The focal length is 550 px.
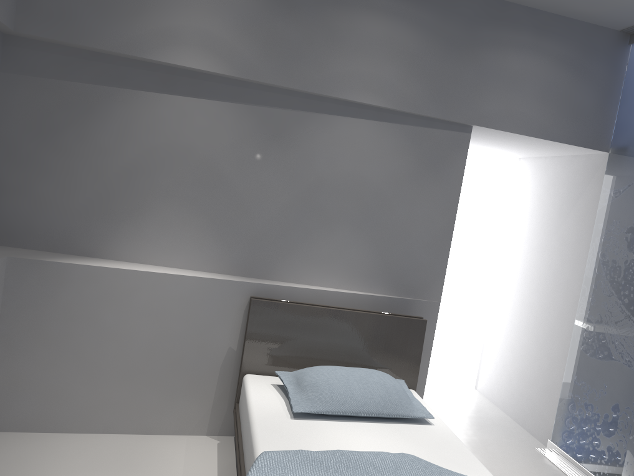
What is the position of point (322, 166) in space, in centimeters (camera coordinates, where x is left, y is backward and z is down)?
(-3, -323, -41)

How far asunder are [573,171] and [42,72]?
342 cm

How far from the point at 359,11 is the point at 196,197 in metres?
1.39

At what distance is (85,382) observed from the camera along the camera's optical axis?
114 inches

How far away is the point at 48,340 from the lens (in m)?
2.82

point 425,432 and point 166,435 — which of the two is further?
point 166,435

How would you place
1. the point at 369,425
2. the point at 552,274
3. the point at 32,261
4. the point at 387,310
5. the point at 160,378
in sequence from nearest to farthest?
the point at 369,425, the point at 32,261, the point at 160,378, the point at 387,310, the point at 552,274

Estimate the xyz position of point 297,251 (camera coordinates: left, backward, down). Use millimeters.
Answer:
(114, -3255, 81)

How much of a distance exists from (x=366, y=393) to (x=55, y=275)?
1.66m

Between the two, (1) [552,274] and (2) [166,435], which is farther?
(1) [552,274]

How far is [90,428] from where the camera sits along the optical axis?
2.93 m

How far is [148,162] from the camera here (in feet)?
10.0

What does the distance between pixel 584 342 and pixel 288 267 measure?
1.94m

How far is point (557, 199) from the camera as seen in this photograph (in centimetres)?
401

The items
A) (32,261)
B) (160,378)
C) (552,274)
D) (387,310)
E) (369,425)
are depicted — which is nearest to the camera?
(369,425)

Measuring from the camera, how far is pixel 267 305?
3034 millimetres

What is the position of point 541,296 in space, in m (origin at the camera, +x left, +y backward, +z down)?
(-1.64, -4.04, 0.42)

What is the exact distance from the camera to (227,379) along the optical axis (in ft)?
10.2

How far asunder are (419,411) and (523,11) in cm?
240

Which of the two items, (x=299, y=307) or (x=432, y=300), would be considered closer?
(x=299, y=307)

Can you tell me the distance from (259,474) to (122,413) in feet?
4.54

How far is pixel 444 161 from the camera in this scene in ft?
11.0

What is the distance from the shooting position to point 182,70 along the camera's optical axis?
303 centimetres
